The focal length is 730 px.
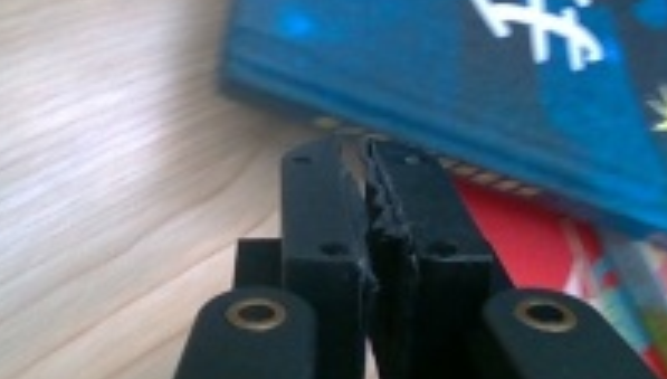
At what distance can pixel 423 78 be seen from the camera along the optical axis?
0.461 feet

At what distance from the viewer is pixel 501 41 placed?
0.512ft

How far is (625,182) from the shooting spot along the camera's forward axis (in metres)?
0.157

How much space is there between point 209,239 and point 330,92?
0.119 ft

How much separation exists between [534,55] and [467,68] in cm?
1.8

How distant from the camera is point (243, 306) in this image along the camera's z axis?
0.244 feet

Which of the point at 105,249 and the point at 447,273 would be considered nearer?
the point at 447,273

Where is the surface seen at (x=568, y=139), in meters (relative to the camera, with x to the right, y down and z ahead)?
(0.048, -0.010, 0.155)

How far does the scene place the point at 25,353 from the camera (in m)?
0.118

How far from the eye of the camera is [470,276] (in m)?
0.078

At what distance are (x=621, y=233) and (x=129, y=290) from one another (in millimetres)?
104

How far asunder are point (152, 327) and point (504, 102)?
0.082 metres

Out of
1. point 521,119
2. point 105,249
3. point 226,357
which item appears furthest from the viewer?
point 521,119

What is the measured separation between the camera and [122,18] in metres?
0.145

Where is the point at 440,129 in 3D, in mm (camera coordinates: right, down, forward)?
(20, -11, 137)

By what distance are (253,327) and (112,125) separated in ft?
0.258

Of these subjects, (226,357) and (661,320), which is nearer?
(226,357)

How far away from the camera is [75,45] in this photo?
13.8 centimetres

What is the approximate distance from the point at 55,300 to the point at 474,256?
0.078m

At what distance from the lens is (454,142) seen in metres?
0.137

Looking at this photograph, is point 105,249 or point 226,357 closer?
point 226,357

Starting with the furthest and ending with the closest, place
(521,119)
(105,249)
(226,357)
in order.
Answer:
(521,119) > (105,249) > (226,357)

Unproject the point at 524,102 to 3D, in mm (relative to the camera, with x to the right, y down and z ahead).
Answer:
(39, -18, 154)
